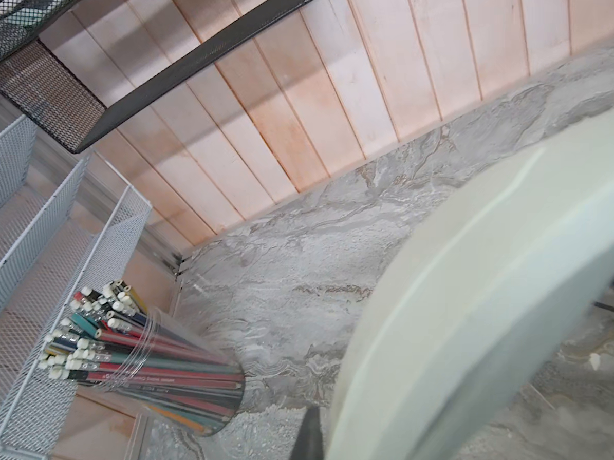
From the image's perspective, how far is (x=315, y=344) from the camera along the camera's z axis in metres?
0.406

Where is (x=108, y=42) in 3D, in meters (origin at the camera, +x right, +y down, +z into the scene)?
(-0.265, -0.238, 0.491)

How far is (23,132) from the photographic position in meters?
0.420

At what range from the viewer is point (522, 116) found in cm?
45.2

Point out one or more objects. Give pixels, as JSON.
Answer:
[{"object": "clear cup", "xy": [221, 404]}]

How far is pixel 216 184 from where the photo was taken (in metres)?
0.634

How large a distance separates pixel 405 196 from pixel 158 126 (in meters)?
0.397

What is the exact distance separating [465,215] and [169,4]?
529 millimetres

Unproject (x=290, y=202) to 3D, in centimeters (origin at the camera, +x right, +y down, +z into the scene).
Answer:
(-2.7, -4.6, 61.5)

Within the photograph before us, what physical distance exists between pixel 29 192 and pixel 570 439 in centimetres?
65.4

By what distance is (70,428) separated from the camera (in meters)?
0.470

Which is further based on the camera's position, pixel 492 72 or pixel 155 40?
pixel 492 72

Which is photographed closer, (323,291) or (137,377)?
(137,377)

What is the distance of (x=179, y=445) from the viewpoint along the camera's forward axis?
420 millimetres

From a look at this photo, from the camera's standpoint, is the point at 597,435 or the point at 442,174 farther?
the point at 442,174

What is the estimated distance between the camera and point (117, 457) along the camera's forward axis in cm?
50.3

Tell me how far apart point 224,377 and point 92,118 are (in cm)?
35.2

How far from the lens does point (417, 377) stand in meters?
0.049
